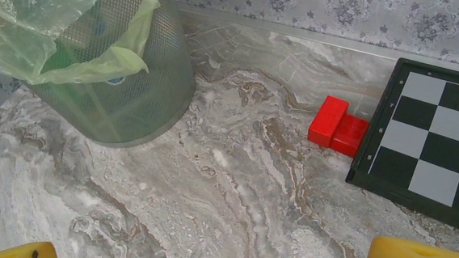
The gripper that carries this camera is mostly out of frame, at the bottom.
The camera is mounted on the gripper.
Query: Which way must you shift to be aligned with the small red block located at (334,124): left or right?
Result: right
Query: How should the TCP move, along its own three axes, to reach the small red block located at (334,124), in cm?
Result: 15.8 right, 8.5 down, 29.5 forward
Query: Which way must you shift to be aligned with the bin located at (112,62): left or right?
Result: left
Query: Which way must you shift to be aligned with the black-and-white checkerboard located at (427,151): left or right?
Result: right
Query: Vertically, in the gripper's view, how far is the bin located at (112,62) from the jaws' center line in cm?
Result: 0.2 up
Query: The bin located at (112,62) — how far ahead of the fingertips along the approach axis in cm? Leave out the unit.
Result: 25.2
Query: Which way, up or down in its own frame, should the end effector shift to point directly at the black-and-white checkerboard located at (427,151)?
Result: down
